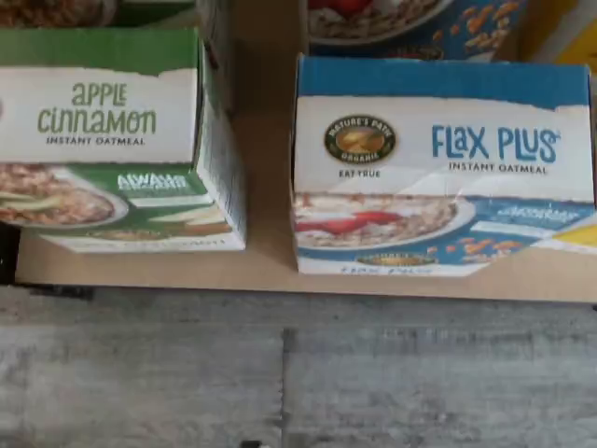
### Please estimate how far pixel (122, 213) lies from the green-fronted box at (113, 140).
2.5in.

### What's the camera depth reading for the green-fronted box at (113, 140)?
9.2in.

### Could you estimate how far pixel (328, 330) is from the camera?
19.7in.

### which is nearer, pixel (218, 18) or pixel (285, 202)
Pixel (218, 18).

### Tell me which of pixel (363, 101) and pixel (122, 213) is more distant from the lens.
Pixel (122, 213).

### Length of the straight line joining pixel (90, 26) and pixel (328, 330)?
12.0in.

### Pixel (90, 26): less than 6in from camera? Return a boolean.
False

